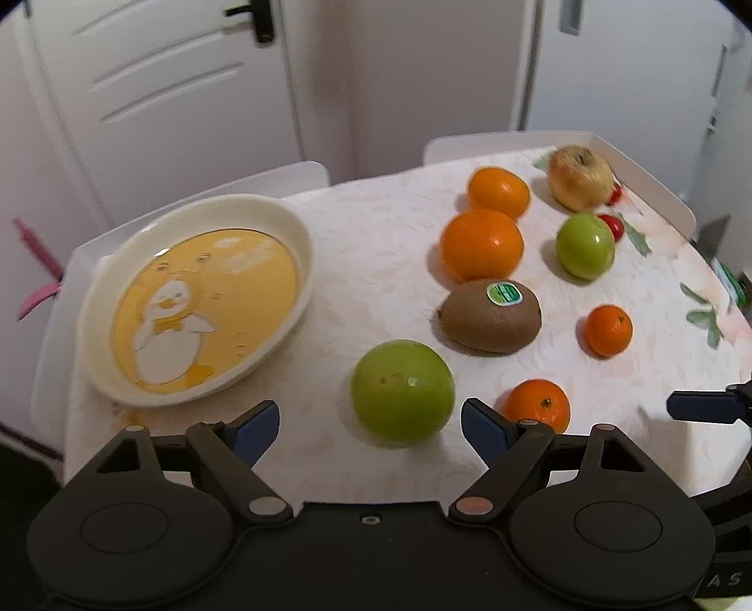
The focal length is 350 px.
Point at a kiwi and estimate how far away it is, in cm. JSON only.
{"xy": [484, 315], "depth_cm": 19.7}
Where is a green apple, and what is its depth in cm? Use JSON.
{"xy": [400, 385], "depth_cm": 15.9}
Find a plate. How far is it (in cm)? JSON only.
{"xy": [189, 306], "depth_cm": 24.5}
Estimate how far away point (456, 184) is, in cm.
33.5
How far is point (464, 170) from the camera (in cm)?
34.8
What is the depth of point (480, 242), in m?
0.220
